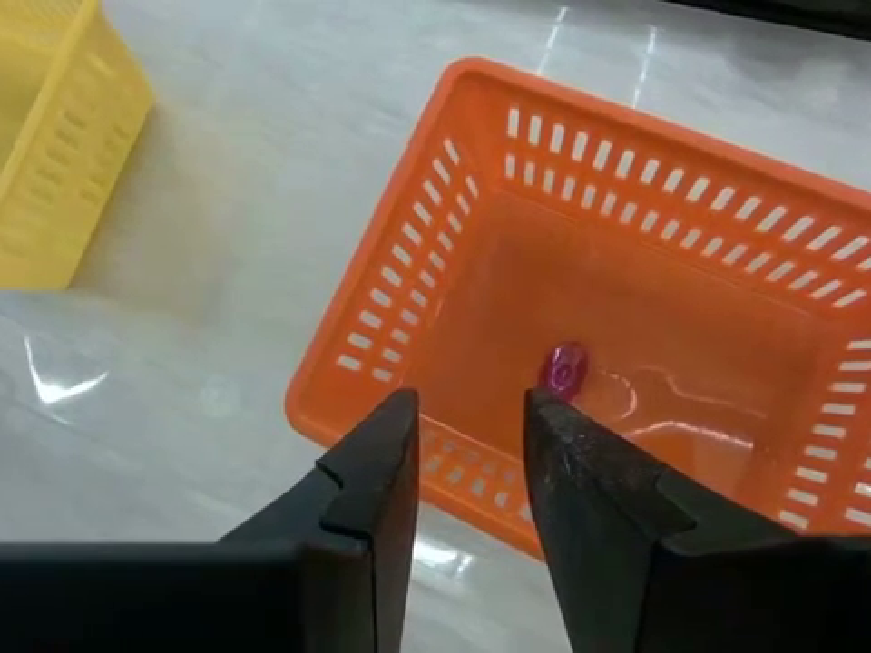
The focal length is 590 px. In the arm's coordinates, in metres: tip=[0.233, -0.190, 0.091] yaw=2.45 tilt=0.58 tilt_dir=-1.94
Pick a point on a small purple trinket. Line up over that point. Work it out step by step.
Small purple trinket: pixel (567, 363)
Going straight down, the gripper lands at: (514, 430)
Error right in the picture ≈ 0.018 m
Error up in the picture ≈ 0.022 m
Picture right, in the arm's axes = (cos(yaw), sin(yaw)) = (cos(2.45), sin(2.45)) = (-0.770, 0.638)
Picture up, in the arm's axes = (-sin(yaw), cos(yaw)) = (-0.638, -0.770)
Move = error right * picture right + error up * picture up = 0.018 * (-0.770, 0.638) + 0.022 * (-0.638, -0.770) = (-0.028, -0.005) m
New position = tip + move = (0.233, -0.190) + (-0.028, -0.005) = (0.205, -0.195) m
Distance to move = sqrt((-0.028)^2 + (-0.005)^2) = 0.028 m
Lined up before the move (within 0.02 m)? 0.028 >= 0.02, so no
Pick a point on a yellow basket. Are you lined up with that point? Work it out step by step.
Yellow basket: pixel (2, 97)
Going straight down, the gripper lands at: (514, 430)
Error right in the picture ≈ -0.214 m
Error up in the picture ≈ 0.139 m
Picture right, in the arm's axes = (cos(yaw), sin(yaw)) = (cos(2.45), sin(2.45)) = (-0.770, 0.638)
Picture up, in the arm's axes = (-sin(yaw), cos(yaw)) = (-0.638, -0.770)
Move = error right * picture right + error up * picture up = -0.214 * (-0.770, 0.638) + 0.139 * (-0.638, -0.770) = (0.076, -0.244) m
New position = tip + move = (0.233, -0.190) + (0.076, -0.244) = (0.309, -0.434) m
Distance to move = sqrt(0.076^2 + (-0.244)^2) = 0.256 m
Lined up (within 0.02 m)? 0.256 >= 0.02, so no
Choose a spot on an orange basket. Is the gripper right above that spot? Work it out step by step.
Orange basket: pixel (784, 309)
Going straight down, the gripper lands at: (514, 430)
Error right in the picture ≈ 0.088 m
Error up in the picture ≈ 0.039 m
Picture right, in the arm's axes = (cos(yaw), sin(yaw)) = (cos(2.45), sin(2.45)) = (-0.770, 0.638)
Picture up, in the arm's axes = (-sin(yaw), cos(yaw)) = (-0.638, -0.770)
Move = error right * picture right + error up * picture up = 0.088 * (-0.770, 0.638) + 0.039 * (-0.638, -0.770) = (-0.093, 0.026) m
New position = tip + move = (0.233, -0.190) + (-0.093, 0.026) = (0.140, -0.164) m
Distance to move = sqrt((-0.093)^2 + 0.026^2) = 0.097 m
Lined up (within 0.02 m)? 0.097 >= 0.02, so no
